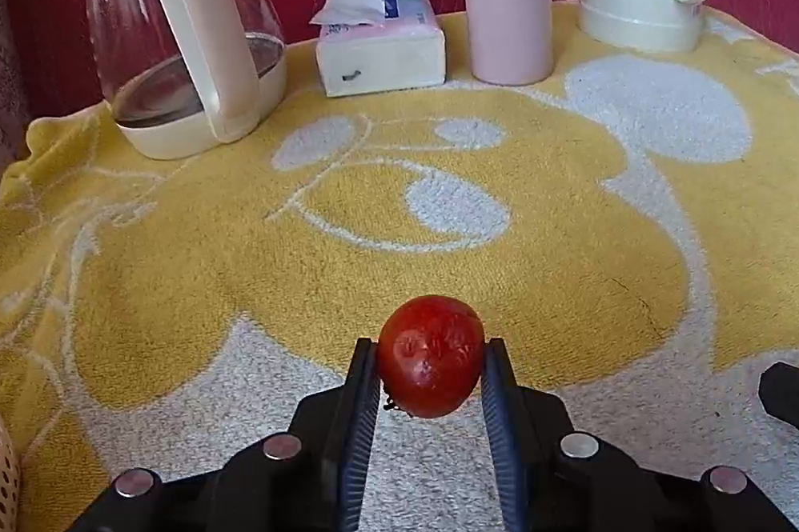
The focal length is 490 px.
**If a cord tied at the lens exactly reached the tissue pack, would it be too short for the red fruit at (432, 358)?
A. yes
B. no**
B. no

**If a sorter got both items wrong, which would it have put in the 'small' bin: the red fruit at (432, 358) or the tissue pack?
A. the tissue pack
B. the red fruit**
A. the tissue pack

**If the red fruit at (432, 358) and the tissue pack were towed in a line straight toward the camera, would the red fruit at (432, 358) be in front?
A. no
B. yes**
B. yes

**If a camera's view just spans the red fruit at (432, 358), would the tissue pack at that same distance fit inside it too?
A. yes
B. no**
B. no

